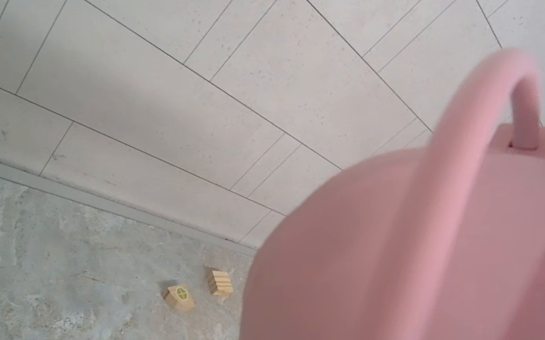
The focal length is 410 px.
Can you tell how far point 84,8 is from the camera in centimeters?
38.5 cm
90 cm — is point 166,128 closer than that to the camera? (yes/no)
yes
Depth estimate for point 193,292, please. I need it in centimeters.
52.8 cm
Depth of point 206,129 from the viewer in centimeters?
52.6 cm
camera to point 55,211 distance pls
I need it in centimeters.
45.2 cm
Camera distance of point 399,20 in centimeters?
49.8 cm
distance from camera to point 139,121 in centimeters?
48.6 cm
